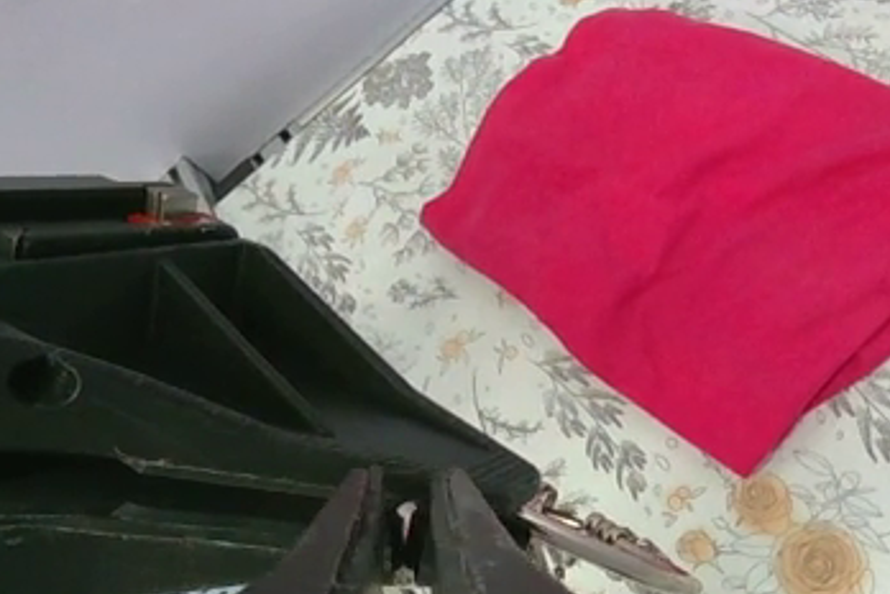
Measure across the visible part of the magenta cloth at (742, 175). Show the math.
Real span ≈ 21.9 cm
Edges: (602, 376), (824, 60)
Span in the image = √((824 - 602)² + (376 - 60)²) = 386 px
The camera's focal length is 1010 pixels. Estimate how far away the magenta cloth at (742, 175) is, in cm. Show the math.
Depth = focal length × real span / span in the image = 1010 × 21.9 / 386 = 57.3 cm
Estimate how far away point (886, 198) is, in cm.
50.2
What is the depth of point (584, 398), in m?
0.560
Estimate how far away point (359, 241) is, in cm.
70.0
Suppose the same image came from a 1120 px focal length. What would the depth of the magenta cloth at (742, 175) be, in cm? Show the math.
Depth = focal length × real span / span in the image = 1120 × 21.9 / 386 = 63.5 cm
